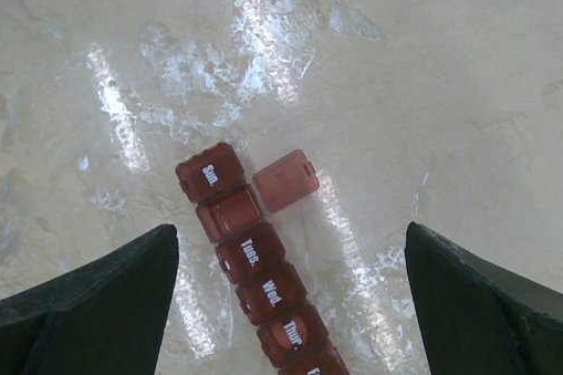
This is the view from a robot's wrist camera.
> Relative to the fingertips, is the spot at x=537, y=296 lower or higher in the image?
lower
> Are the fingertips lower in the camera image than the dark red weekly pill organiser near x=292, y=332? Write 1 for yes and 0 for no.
0
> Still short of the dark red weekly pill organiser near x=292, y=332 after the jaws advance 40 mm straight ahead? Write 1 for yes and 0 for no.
0
